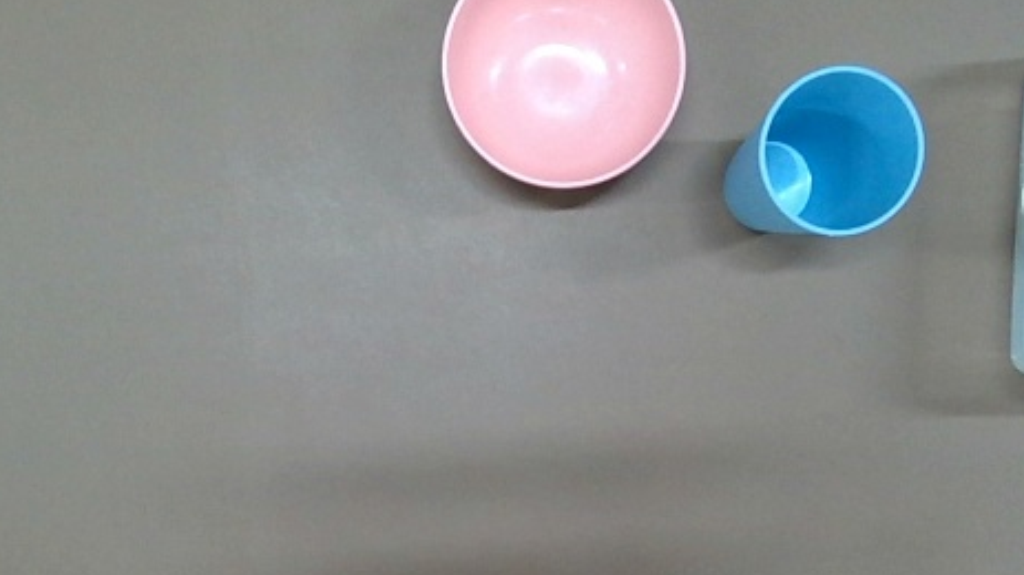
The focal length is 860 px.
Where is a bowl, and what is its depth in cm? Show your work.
Location: (565, 40)
Edges: (443, 61), (686, 61)
Apparent span = 686 - 443 = 243 px
Real span ≈ 13.5 cm
Distance = focal length · real span / apparent span = 860 · 13.5 / 243 = 47.8 cm
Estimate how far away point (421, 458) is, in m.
0.545
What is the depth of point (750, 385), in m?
0.540
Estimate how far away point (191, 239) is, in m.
0.531
